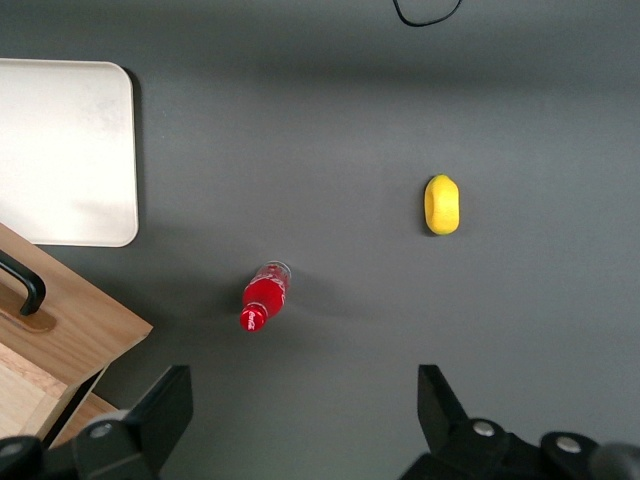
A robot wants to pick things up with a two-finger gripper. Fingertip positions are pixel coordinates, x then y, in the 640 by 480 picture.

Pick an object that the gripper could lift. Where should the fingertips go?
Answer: [[233, 296], [283, 318]]

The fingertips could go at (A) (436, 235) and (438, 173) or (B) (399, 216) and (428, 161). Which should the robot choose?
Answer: A

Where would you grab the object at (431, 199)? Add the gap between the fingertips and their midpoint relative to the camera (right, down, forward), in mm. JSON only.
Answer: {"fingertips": [[423, 230], [455, 177]], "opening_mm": 89, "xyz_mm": [168, -53, 563]}

